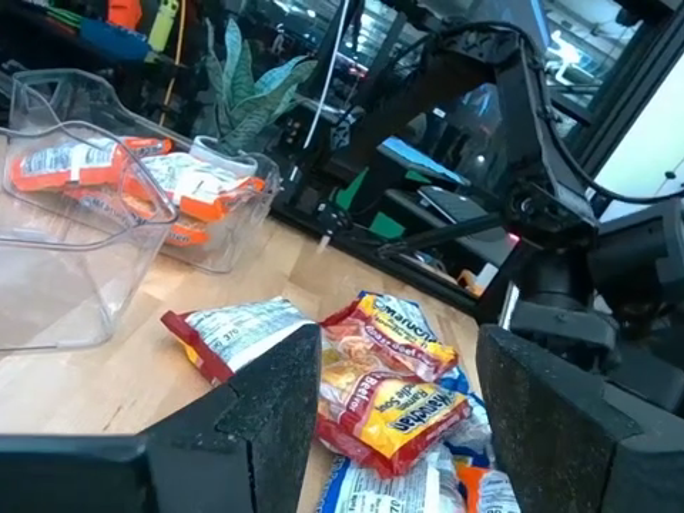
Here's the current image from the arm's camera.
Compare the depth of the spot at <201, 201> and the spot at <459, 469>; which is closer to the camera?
The spot at <459, 469>.
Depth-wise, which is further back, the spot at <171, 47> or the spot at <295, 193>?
The spot at <171, 47>.
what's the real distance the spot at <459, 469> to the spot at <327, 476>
9.7 cm.
